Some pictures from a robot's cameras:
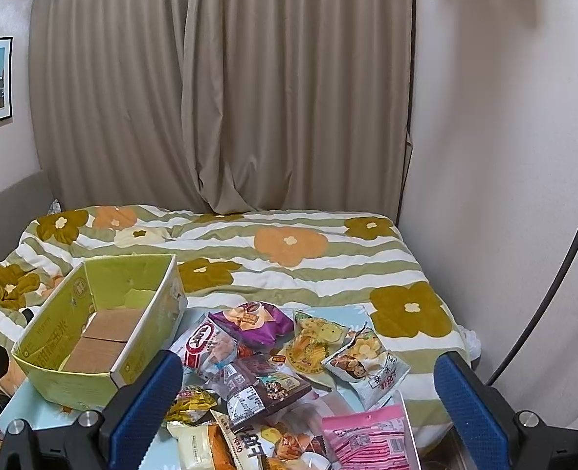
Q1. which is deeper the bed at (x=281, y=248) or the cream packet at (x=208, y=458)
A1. bed

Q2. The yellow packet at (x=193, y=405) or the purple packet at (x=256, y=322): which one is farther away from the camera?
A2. purple packet

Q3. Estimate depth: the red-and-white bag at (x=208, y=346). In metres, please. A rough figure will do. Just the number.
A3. 0.42

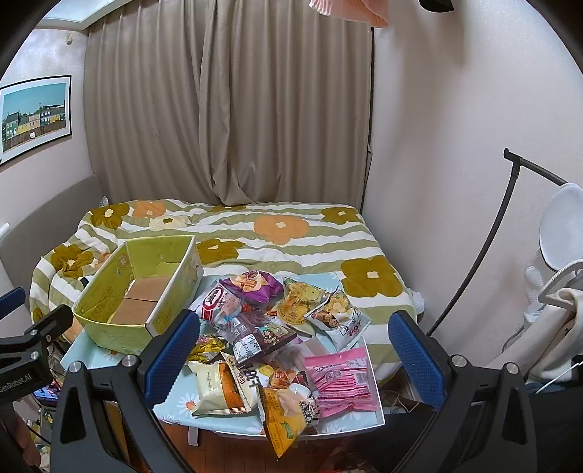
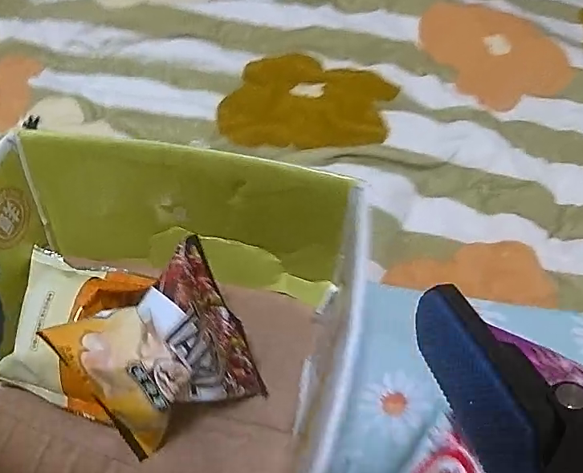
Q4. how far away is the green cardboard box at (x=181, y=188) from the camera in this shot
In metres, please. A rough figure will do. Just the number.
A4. 0.32

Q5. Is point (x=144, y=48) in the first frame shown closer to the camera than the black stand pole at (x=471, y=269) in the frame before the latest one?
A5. no

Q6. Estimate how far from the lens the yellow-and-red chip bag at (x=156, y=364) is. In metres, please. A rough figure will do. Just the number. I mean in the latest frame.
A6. 0.26

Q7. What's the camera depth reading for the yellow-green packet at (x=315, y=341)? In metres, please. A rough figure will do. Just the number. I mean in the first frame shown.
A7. 0.46

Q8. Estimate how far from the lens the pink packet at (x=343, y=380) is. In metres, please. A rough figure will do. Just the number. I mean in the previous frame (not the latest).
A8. 0.29

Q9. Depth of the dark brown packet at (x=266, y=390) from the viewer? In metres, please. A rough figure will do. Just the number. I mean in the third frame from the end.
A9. 0.32

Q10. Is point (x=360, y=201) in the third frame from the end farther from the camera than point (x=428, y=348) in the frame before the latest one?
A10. yes

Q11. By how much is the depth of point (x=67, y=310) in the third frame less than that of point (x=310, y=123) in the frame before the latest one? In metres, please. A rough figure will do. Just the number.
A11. 1.06

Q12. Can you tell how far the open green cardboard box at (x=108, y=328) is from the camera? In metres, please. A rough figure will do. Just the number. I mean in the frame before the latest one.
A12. 0.28

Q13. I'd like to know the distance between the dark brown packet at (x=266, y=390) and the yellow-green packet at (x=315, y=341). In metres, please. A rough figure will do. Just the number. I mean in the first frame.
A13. 0.15

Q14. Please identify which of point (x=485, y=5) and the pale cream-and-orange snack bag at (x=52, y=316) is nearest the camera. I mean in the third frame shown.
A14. pale cream-and-orange snack bag at (x=52, y=316)

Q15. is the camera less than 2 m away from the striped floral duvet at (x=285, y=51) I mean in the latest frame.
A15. yes

